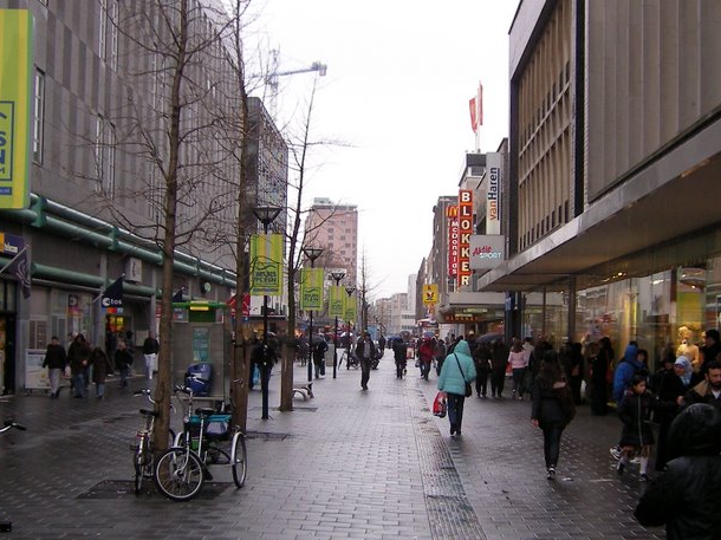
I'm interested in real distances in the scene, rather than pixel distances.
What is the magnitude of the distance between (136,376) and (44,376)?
1286cm

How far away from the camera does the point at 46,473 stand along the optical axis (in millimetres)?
11977

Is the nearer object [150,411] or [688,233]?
[150,411]

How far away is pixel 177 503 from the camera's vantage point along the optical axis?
987 centimetres

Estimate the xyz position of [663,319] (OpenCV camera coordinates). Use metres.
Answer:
(6.08, 1.00, 19.08)

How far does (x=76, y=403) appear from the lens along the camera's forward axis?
23.3 meters

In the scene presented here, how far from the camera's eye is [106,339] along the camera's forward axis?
1342 inches

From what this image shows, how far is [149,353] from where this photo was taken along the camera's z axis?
31997mm

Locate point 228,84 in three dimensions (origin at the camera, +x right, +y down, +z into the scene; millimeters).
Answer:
(-2680, -3773, 20048)

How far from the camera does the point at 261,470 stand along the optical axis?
12.4m

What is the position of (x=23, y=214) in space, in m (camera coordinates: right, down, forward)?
(-8.68, -1.41, 25.34)

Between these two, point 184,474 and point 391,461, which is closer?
point 184,474

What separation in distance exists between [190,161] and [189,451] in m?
37.8

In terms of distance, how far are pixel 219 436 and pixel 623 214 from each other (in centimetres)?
749

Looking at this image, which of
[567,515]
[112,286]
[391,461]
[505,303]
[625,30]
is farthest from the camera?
[505,303]

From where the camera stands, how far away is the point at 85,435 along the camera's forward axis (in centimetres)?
1638

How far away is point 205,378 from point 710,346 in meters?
8.24

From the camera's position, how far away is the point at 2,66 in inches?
260

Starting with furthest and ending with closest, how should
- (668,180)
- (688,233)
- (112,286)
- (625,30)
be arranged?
(112,286)
(625,30)
(688,233)
(668,180)

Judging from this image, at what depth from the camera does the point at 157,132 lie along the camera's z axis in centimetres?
3884

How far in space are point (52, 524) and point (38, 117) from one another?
2015cm

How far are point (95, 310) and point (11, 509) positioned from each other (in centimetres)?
2445

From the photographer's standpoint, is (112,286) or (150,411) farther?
(112,286)
